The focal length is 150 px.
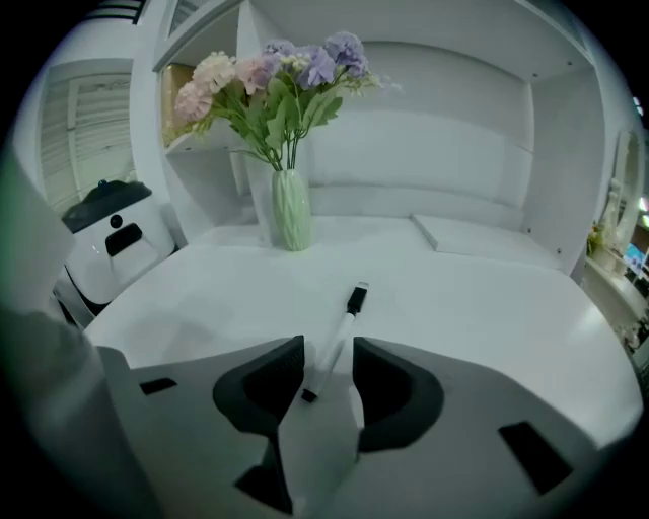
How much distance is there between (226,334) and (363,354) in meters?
0.133

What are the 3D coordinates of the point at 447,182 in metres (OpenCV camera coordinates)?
(0.342, -0.225, 0.333)

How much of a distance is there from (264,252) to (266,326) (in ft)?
0.521

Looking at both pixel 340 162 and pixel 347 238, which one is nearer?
pixel 347 238

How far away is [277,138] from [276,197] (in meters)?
0.082

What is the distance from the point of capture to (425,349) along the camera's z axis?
0.108m

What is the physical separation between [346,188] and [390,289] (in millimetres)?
335

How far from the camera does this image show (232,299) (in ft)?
0.562

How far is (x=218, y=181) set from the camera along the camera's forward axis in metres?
0.396

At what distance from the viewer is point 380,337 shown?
124mm

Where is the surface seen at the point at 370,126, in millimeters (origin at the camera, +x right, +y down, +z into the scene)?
(117, -359, 313)

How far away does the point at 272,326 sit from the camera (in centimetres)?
14.0

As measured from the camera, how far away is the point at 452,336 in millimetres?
112

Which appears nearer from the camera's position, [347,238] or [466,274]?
[466,274]

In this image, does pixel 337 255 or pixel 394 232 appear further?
pixel 394 232

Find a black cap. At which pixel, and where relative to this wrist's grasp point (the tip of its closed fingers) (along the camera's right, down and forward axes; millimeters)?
(357, 300), offset (39, -14, 45)

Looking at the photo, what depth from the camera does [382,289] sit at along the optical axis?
174 mm

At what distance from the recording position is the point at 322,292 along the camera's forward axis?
0.177m
